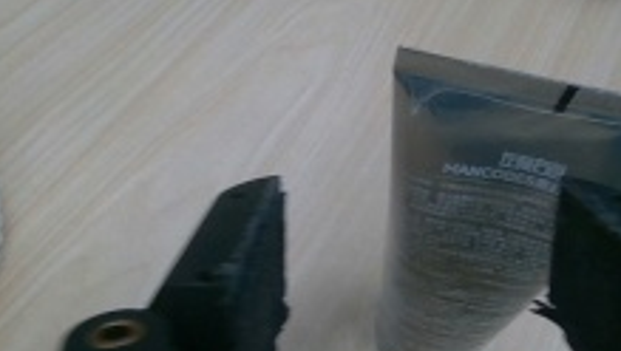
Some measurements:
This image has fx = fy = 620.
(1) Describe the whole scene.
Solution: A robot gripper's two black fingers reach in over a pale surface with a wood-grain pattern. A grey squeeze tube with light printed text stands upright on the right, partly hidden by the right finger. The image is somewhat blurry and dim.
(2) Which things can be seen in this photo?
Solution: A grey squeeze tube with printed text, two black gripper fingers and a pale wood-grain surface.
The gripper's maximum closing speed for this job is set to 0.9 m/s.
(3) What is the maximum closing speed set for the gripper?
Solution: 0.9 m/s
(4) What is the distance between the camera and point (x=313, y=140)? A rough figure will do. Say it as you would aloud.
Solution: Twenty-seven centimetres.
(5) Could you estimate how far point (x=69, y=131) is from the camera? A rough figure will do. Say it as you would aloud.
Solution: Twenty-seven centimetres.
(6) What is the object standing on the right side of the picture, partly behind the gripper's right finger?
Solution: A grey squeeze tube
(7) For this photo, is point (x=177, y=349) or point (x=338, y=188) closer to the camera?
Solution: Point (x=177, y=349).
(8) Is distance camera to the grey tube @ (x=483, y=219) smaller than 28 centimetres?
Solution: Yes.
